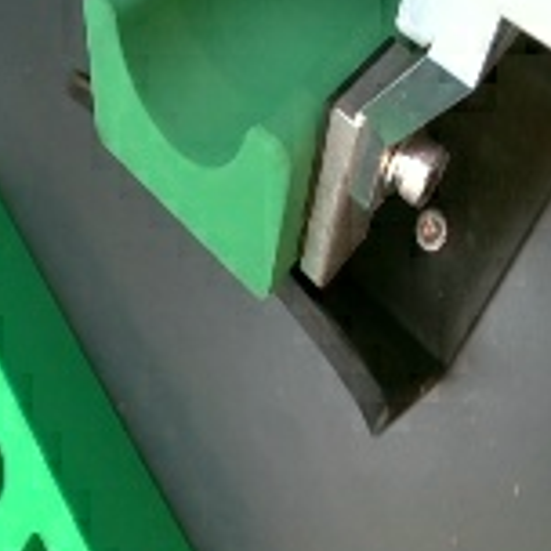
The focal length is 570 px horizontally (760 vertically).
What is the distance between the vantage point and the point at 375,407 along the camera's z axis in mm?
133

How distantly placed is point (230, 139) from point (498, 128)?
0.10 m

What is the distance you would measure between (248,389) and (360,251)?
63mm

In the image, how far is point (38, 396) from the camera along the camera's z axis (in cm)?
22.6

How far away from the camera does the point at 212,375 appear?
0.24 meters

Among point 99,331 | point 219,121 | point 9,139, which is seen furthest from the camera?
point 9,139

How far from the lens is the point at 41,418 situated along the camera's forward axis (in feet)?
0.72

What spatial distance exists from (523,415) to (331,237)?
9.7 centimetres

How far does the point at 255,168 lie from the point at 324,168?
14mm

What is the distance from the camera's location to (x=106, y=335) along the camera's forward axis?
0.853 ft

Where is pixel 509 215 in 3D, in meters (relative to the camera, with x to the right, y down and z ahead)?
(0.070, -0.014, 0.183)

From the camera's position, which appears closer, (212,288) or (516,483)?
(516,483)

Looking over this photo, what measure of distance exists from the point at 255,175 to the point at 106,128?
5.2 cm

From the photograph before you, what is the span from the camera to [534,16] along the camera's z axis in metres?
0.07

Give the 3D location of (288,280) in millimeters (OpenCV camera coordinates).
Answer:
(3, 1, 156)

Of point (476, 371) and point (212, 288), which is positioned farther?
point (212, 288)

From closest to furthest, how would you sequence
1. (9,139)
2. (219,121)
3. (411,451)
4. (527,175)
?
(219,121) < (527,175) < (411,451) < (9,139)

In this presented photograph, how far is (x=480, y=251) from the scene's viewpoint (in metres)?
0.19

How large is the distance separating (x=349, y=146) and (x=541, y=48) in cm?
10.1

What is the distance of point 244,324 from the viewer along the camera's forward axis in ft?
0.75

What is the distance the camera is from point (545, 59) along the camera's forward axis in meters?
0.18

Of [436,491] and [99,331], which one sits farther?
[99,331]

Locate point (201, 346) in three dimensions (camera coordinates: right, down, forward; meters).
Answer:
(-0.032, 0.022, 0.238)
